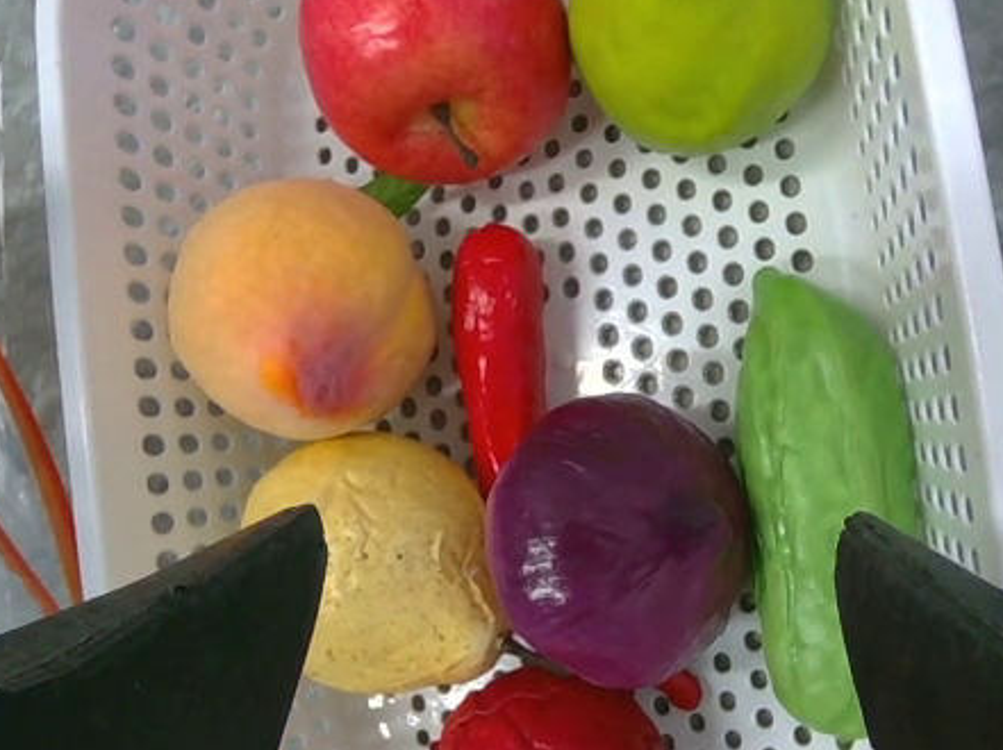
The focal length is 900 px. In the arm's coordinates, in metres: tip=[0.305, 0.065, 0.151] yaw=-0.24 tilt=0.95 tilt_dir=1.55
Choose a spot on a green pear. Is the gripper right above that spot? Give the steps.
Green pear: pixel (701, 14)
Going straight down, the gripper lands at: (680, 507)
Offset right in the image ≈ 0.010 m
Offset up in the image ≈ 0.121 m
Image right, in the arm's axes = (cos(yaw), sin(yaw)) = (cos(-0.24), sin(-0.24)) = (0.971, -0.238)
Image up, in the arm's axes = (-sin(yaw), cos(yaw)) = (0.238, 0.971)
Move = offset right · image right + offset up · image up = 0.010 · (0.971, -0.238) + 0.121 · (0.238, 0.971) = (0.039, 0.115) m
New position = tip + move = (0.305, 0.065) + (0.039, 0.115) = (0.344, 0.180) m
Distance to move = √(0.039² + 0.115²) = 0.121 m
Lined up (within 0.02 m)? 0.121 ≥ 0.02, so no
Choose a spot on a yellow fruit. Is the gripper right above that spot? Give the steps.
Yellow fruit: pixel (412, 619)
Going straight down, the gripper lands at: (680, 507)
Offset right in the image ≈ -0.072 m
Offset up in the image ≈ -0.031 m
Image right, in the arm's axes = (cos(yaw), sin(yaw)) = (cos(-0.24), sin(-0.24)) = (0.971, -0.238)
Image up, in the arm's axes = (-sin(yaw), cos(yaw)) = (0.238, 0.971)
Move = offset right · image right + offset up · image up = -0.072 · (0.971, -0.238) + (-0.031) · (0.238, 0.971) = (-0.077, -0.013) m
New position = tip + move = (0.305, 0.065) + (-0.077, -0.013) = (0.228, 0.052) m
Distance to move = √((-0.077)² + (-0.013)²) = 0.078 m
Lined up (within 0.02 m)? 0.078 ≥ 0.02, so no
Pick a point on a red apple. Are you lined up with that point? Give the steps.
Red apple: pixel (433, 14)
Going straight down, the gripper lands at: (680, 507)
Offset right in the image ≈ -0.060 m
Offset up in the image ≈ 0.127 m
Image right, in the arm's axes = (cos(yaw), sin(yaw)) = (cos(-0.24), sin(-0.24)) = (0.971, -0.238)
Image up, in the arm's axes = (-sin(yaw), cos(yaw)) = (0.238, 0.971)
Move = offset right · image right + offset up · image up = -0.060 · (0.971, -0.238) + 0.127 · (0.238, 0.971) = (-0.028, 0.138) m
New position = tip + move = (0.305, 0.065) + (-0.028, 0.138) = (0.277, 0.203) m
Distance to move = √((-0.028)² + 0.138²) = 0.141 m
Lined up (within 0.02 m)? 0.141 ≥ 0.02, so no
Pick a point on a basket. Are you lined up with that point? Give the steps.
Basket: pixel (173, 94)
Going straight down, the gripper lands at: (680, 507)
Offset right in the image ≈ -0.168 m
Offset up in the image ≈ 0.131 m
Image right, in the arm's axes = (cos(yaw), sin(yaw)) = (cos(-0.24), sin(-0.24)) = (0.971, -0.238)
Image up, in the arm's axes = (-sin(yaw), cos(yaw)) = (0.238, 0.971)
Move = offset right · image right + offset up · image up = -0.168 · (0.971, -0.238) + 0.131 · (0.238, 0.971) = (-0.132, 0.167) m
New position = tip + move = (0.305, 0.065) + (-0.132, 0.167) = (0.173, 0.232) m
Distance to move = √((-0.132)² + 0.167²) = 0.213 m
Lined up (within 0.02 m)? 0.213 ≥ 0.02, so no
